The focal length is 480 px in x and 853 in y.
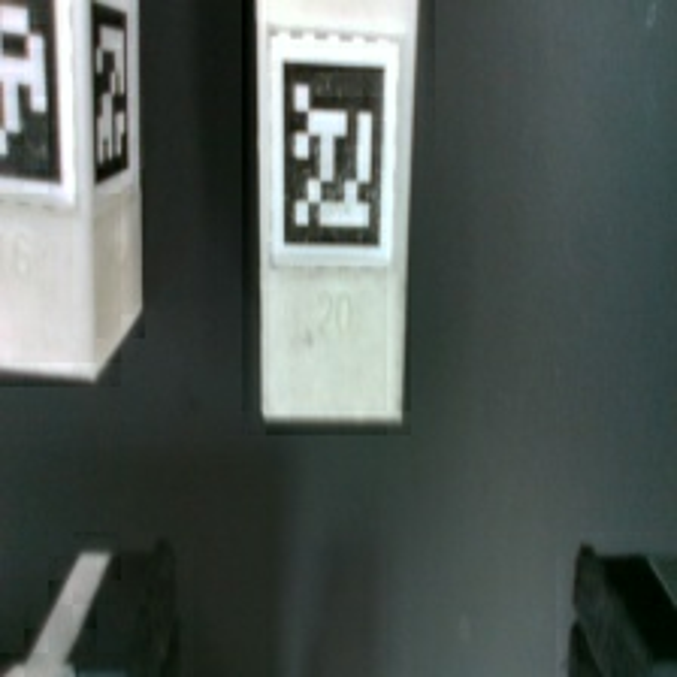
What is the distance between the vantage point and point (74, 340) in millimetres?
97

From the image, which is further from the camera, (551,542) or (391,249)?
(551,542)

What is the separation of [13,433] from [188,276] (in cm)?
5.4

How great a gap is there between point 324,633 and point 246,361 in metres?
0.054

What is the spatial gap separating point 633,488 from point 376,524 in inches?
3.14

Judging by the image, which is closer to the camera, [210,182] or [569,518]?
[210,182]

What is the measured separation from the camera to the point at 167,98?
0.391 feet

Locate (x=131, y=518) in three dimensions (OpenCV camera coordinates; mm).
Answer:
(-60, 29, 136)

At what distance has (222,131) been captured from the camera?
122 millimetres

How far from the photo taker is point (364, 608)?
147 mm

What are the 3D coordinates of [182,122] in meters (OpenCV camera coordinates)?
(-0.040, -0.030, 0.120)

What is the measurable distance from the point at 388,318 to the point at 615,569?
0.158 feet

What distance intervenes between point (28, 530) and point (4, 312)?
0.178 feet

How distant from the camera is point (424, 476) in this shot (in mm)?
142

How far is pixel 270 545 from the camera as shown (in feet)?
0.463

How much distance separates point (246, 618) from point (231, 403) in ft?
0.127

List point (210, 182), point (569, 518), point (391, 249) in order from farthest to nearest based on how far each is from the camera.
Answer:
point (569, 518), point (210, 182), point (391, 249)

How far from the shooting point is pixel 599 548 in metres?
0.150

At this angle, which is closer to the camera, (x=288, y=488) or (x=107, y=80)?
(x=107, y=80)

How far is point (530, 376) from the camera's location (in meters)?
0.140

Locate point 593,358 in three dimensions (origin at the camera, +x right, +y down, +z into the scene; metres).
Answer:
(0.073, 0.004, 0.140)

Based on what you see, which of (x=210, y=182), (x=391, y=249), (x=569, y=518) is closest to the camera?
(x=391, y=249)

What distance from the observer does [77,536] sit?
0.135 m
